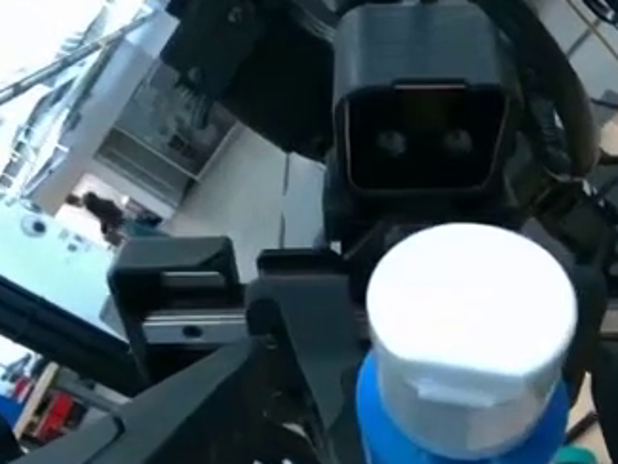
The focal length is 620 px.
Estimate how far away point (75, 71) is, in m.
4.31
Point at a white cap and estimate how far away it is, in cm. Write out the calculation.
Position in the image: (472, 295)
Endpoints: (471, 225), (471, 457)
Size in the image = 457 - 225 = 232 px
Real size ≈ 3.1 cm
Distance = focal length × real size / size in the image = 620 × 3.1 / 232 = 8.3 cm
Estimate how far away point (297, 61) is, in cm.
21.9
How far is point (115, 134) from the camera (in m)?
4.75
